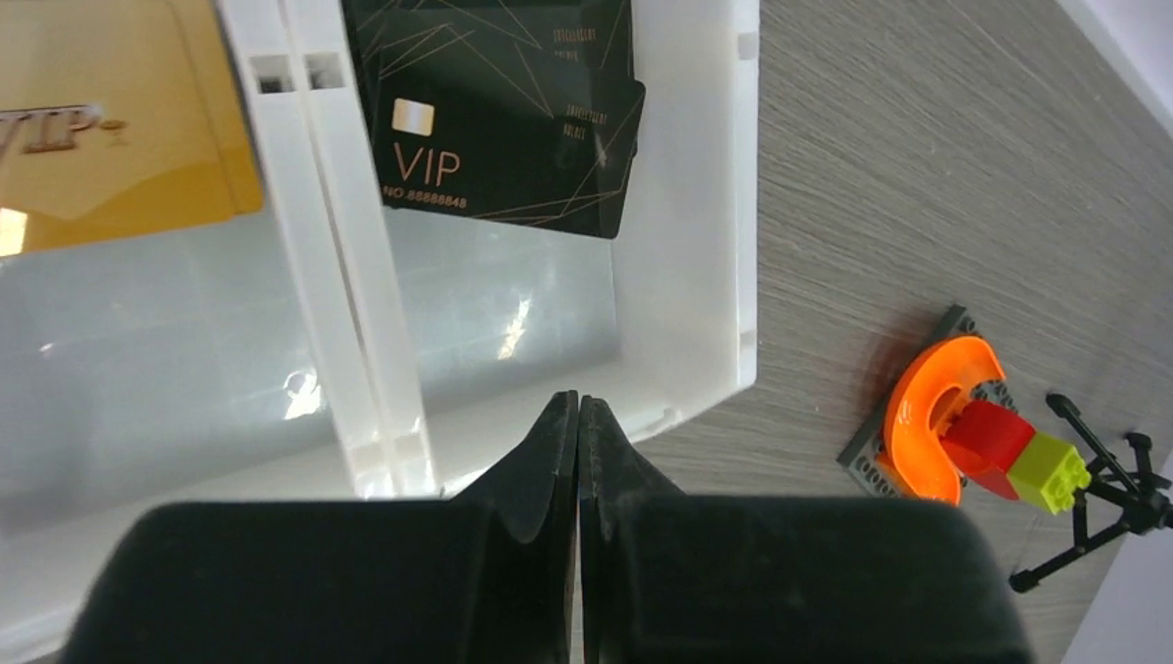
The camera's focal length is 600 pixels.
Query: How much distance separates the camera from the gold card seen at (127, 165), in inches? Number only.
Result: 5.8
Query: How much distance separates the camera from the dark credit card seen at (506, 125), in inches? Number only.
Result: 7.2
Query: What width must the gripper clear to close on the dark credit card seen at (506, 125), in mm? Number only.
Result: 52
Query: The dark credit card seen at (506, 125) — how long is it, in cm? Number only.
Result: 8.5
